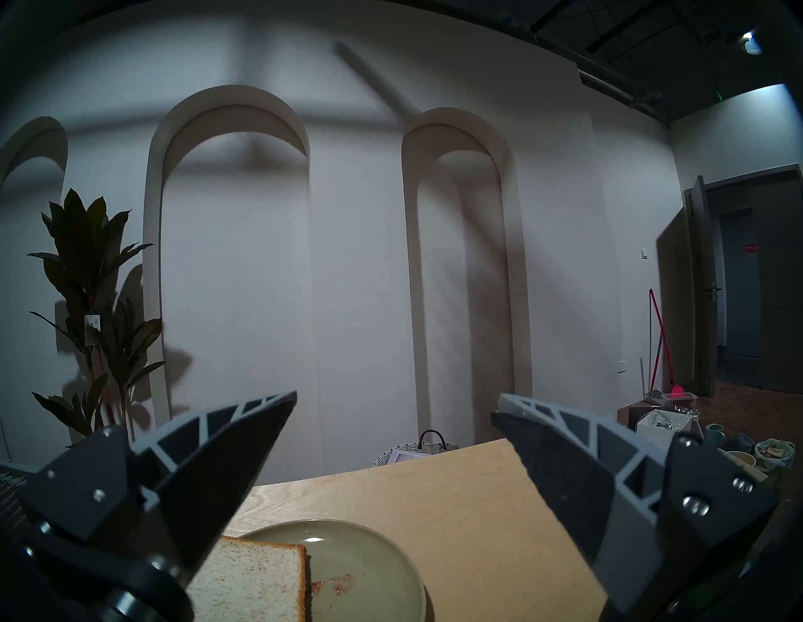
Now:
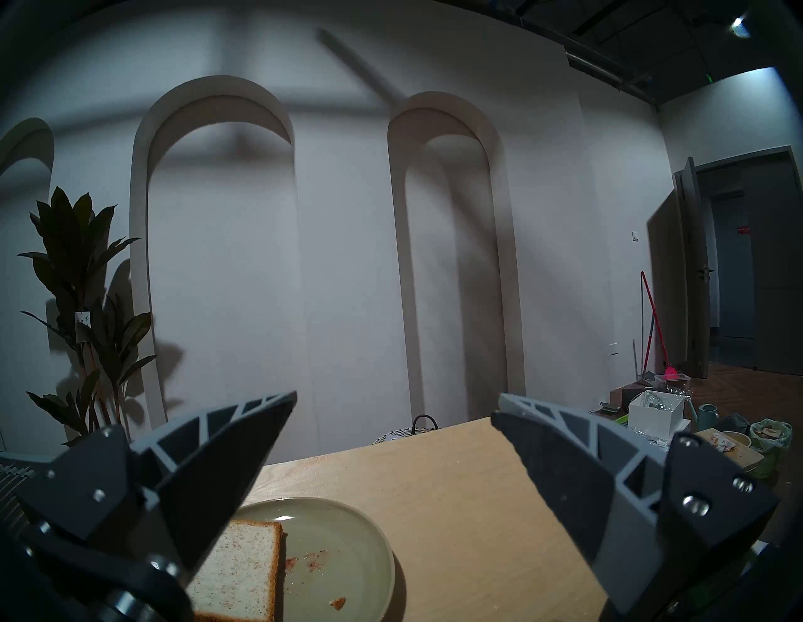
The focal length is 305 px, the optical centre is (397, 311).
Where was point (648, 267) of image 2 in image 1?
[657, 285]
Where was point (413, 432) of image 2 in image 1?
[420, 447]
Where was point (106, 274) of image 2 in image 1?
[118, 278]
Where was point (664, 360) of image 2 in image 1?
[671, 378]
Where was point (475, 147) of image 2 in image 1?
[488, 163]
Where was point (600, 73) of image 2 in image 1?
[611, 91]
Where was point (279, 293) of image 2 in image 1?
[289, 303]
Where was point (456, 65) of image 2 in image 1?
[470, 81]
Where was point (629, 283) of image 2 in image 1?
[638, 301]
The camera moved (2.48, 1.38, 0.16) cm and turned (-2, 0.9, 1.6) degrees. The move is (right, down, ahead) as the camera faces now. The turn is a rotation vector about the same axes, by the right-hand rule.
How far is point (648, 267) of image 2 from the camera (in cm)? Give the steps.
Same point in image 1: (657, 285)
Lens distortion: too large to triangulate
Estimated depth ≈ 270.8 cm
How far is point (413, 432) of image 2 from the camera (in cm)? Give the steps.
Same point in image 1: (420, 447)
Lens distortion: small
Without the rotation = (420, 447) rotated by (2, -0.9, -1.6) degrees = (418, 434)
Shift in x = 418 - 413 = 5 px, too small to triangulate
Estimated depth ≈ 140.9 cm
